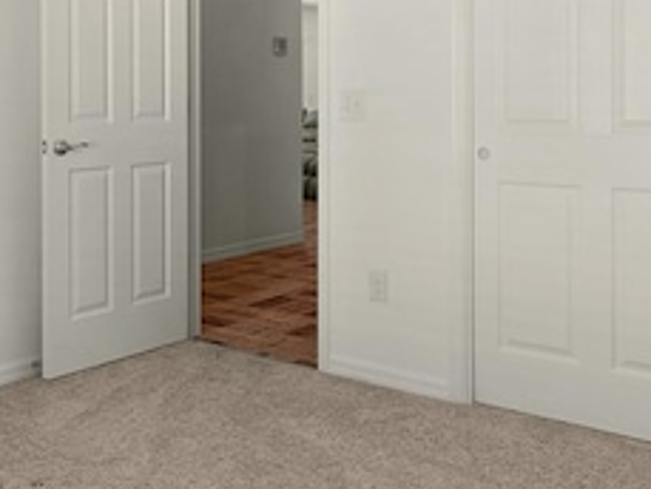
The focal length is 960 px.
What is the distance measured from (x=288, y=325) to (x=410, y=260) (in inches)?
44.2

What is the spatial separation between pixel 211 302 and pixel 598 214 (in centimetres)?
239

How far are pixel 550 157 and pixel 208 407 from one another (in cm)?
145

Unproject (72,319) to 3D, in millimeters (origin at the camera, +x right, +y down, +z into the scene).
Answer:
(-979, 279, 3748)

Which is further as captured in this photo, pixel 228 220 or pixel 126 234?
pixel 228 220

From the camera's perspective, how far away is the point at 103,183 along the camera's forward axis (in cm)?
380

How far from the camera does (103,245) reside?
384cm

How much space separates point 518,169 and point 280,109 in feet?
11.3

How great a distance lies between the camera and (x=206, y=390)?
3620mm

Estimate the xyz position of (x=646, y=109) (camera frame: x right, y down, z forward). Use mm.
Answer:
(1009, -432, 3025)

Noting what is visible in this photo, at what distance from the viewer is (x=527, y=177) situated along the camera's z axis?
330 cm

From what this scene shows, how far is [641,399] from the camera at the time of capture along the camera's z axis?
3.16 metres

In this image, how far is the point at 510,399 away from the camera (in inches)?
136

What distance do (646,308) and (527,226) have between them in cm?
47

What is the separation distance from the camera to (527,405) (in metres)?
3.42

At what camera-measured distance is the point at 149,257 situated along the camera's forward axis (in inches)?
160

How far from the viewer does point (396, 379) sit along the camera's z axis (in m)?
3.69

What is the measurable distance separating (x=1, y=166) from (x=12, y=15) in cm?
58

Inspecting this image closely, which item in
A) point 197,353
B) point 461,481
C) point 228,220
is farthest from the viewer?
point 228,220

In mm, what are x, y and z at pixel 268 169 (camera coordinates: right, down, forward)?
(-393, -529, 6551)

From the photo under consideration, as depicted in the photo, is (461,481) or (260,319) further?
(260,319)

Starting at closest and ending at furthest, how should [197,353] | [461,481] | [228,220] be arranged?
[461,481] < [197,353] < [228,220]
